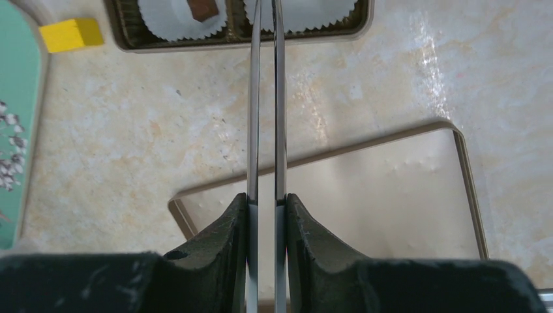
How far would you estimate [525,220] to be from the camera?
0.825 ft

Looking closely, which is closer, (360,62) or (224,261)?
(224,261)

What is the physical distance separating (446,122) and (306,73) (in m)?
0.126

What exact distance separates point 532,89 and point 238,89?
241 mm

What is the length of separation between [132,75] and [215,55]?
104 mm

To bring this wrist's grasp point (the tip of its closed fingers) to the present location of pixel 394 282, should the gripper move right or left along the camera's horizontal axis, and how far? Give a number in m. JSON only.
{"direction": "right", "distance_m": 0.017}

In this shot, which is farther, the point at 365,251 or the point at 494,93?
the point at 365,251

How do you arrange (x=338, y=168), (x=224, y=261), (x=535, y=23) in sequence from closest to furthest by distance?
(x=224, y=261) → (x=535, y=23) → (x=338, y=168)

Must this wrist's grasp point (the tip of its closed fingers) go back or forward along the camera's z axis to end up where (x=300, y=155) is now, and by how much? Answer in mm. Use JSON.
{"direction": "forward", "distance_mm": 137}

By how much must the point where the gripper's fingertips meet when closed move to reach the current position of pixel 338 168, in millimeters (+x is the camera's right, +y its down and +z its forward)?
(65, -10, 131)

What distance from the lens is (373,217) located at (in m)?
0.292

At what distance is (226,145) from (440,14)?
8.74 inches

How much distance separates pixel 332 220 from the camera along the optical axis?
0.307m

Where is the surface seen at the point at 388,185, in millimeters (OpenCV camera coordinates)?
(108, 26, 273)

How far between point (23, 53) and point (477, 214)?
0.516 m

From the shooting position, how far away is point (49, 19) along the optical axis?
0.302 meters

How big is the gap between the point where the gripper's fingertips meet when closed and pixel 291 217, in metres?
0.044

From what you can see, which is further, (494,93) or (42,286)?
(494,93)

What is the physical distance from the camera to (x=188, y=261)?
0.208 ft

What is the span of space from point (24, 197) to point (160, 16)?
399 millimetres

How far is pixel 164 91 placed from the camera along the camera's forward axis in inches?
11.79

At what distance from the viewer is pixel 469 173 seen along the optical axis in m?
0.241

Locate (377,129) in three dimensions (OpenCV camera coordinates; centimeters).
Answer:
(9.1, -2.6, 25.5)

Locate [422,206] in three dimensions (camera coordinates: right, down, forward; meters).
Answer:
(0.141, 0.047, 0.273)

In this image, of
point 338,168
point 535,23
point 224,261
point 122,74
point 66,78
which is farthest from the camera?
point 66,78

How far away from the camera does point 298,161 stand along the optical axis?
0.941ft

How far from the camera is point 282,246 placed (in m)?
0.117
